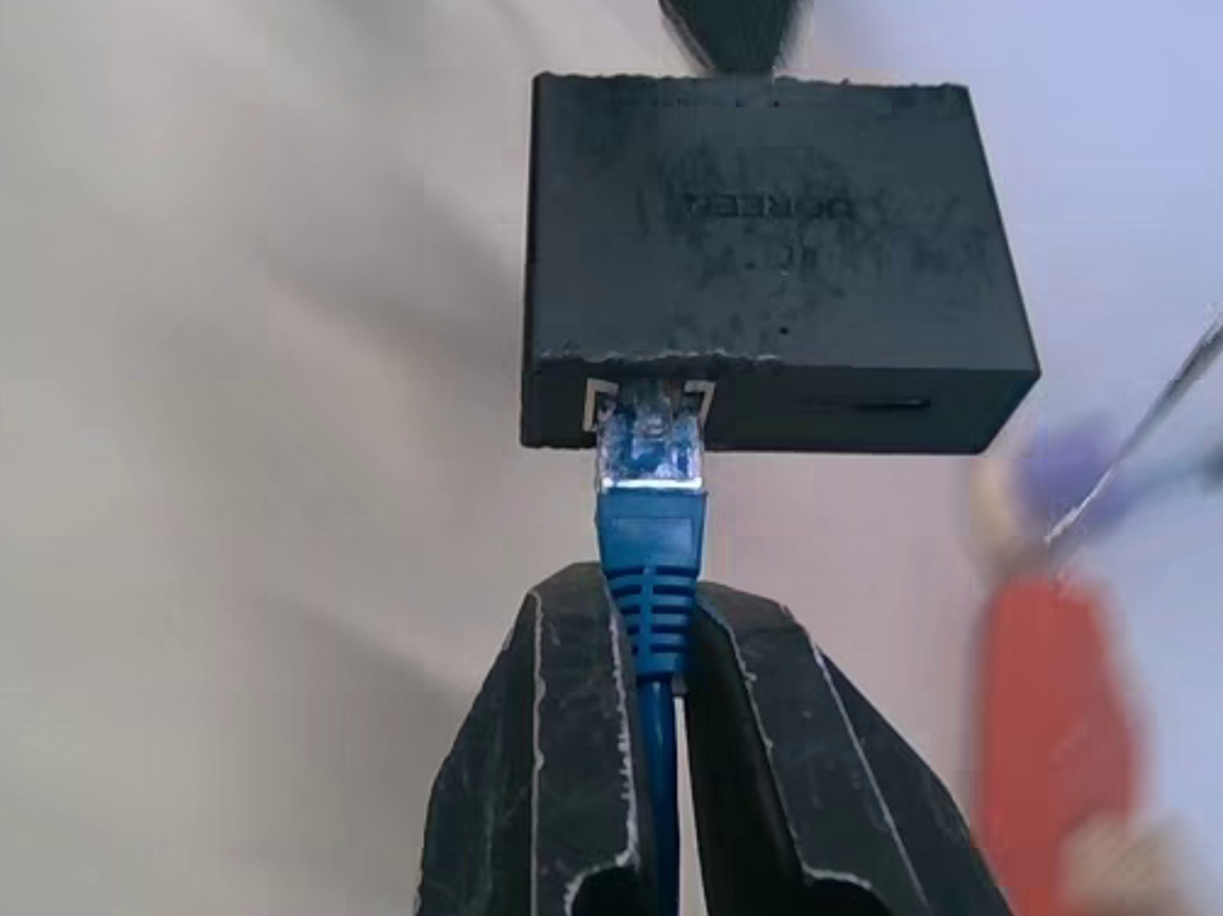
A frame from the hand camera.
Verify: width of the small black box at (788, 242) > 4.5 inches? no
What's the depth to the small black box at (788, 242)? 4.4 inches
